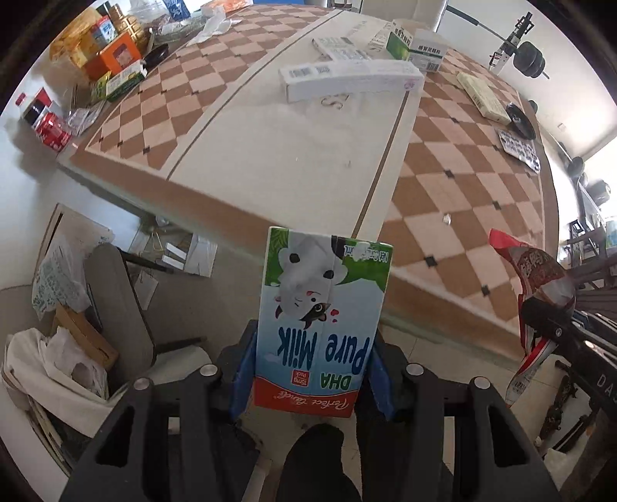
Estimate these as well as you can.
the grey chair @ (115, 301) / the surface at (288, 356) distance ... 67 centimeters
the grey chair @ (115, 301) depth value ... 48 centimeters
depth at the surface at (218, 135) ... 24 centimeters
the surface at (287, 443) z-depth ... 80 centimeters
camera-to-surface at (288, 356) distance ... 9 centimeters
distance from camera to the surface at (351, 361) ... 9 centimeters
